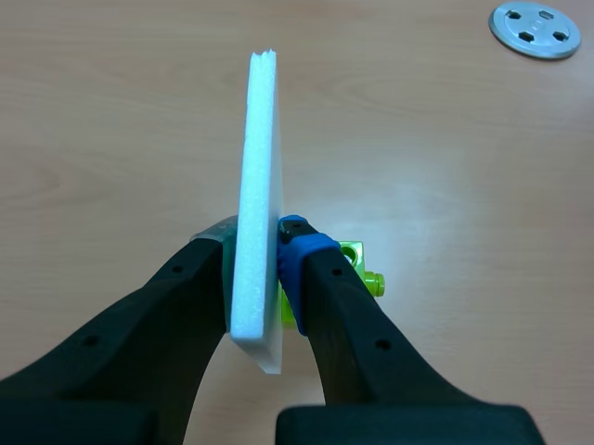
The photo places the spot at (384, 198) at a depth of 233 millimetres.
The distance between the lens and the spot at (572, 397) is 186 millimetres.
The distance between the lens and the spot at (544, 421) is 179 millimetres.
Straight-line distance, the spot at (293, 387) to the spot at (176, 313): 118 millimetres.
